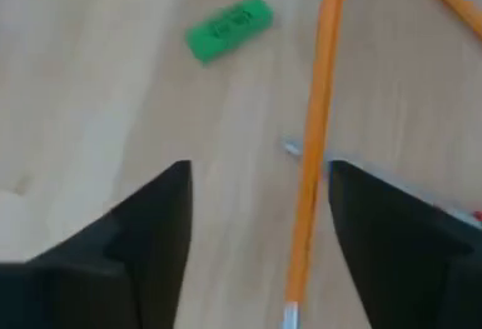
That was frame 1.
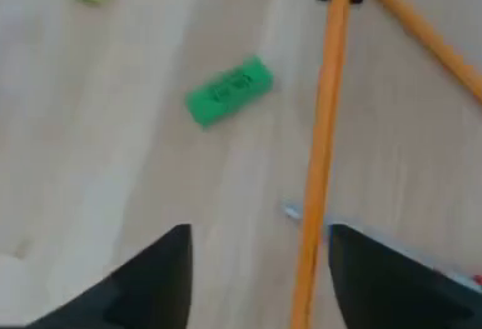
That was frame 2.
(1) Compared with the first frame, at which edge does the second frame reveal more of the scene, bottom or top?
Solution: top
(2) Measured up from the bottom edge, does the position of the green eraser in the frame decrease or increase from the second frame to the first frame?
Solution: increase
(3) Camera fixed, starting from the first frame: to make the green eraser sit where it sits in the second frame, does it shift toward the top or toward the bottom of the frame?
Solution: toward the bottom
